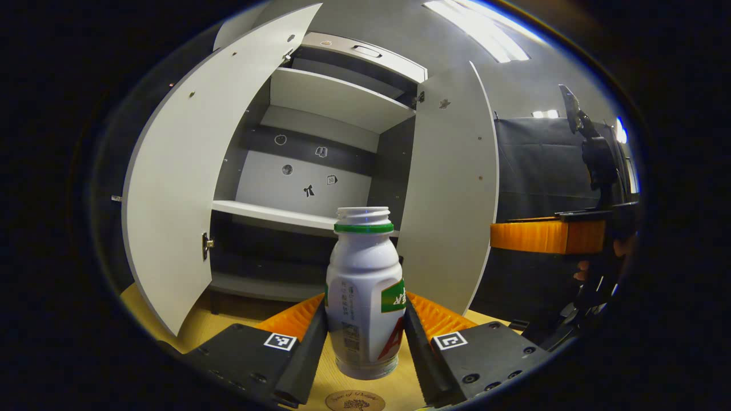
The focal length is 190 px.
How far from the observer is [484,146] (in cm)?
29.1

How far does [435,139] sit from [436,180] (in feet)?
0.425

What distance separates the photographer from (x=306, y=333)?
0.256 ft

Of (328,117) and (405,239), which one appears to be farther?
(328,117)

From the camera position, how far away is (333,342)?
0.336ft

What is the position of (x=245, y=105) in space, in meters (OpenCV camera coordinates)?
(-0.270, -0.266, 0.286)

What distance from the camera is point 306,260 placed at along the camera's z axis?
621 millimetres

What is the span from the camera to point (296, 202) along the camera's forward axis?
24.52 inches

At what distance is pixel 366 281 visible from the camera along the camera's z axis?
9.2 centimetres

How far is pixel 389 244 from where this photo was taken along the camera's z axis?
0.106m

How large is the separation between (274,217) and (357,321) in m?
0.334

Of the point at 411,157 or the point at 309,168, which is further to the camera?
the point at 309,168

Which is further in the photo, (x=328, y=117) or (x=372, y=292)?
(x=328, y=117)

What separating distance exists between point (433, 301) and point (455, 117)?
1.617 ft

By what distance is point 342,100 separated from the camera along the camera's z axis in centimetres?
51.3

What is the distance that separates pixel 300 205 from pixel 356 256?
0.579 m

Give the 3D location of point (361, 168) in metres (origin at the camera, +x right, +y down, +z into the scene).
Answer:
(-0.009, -0.183, 0.721)

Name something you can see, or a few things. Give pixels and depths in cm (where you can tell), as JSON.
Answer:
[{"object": "white bottle", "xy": [364, 291], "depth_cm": 9.2}, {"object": "round coaster", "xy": [355, 401]}]
